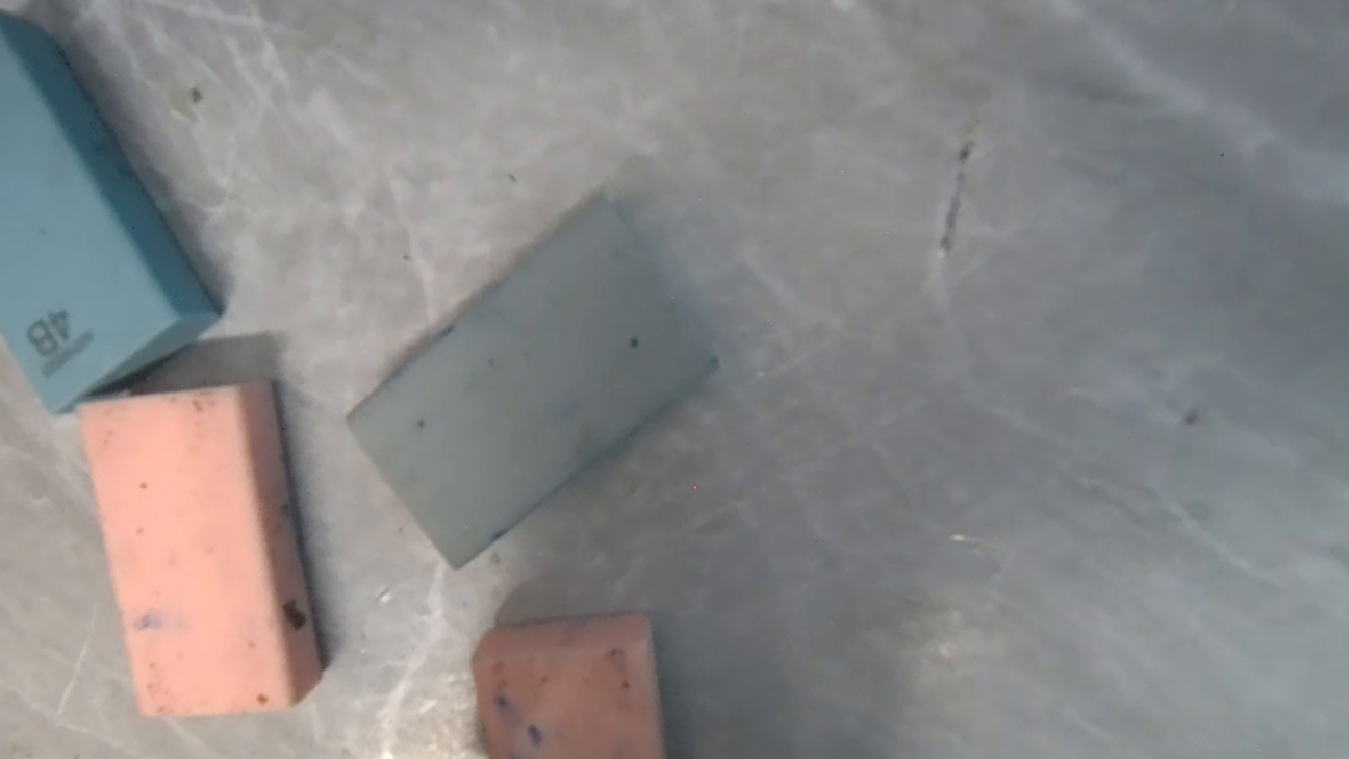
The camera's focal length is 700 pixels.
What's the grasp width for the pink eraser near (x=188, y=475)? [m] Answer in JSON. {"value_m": 0.026}
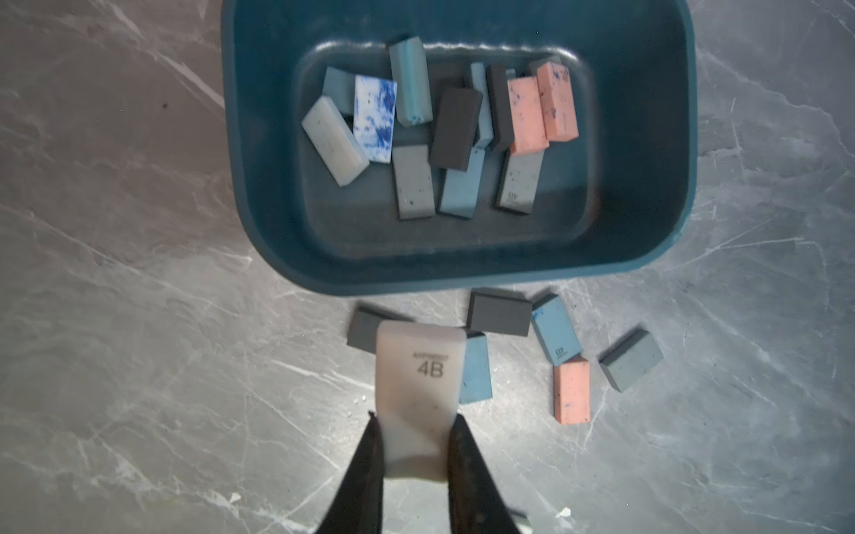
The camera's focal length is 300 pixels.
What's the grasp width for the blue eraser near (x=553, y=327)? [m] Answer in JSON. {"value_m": 0.028}
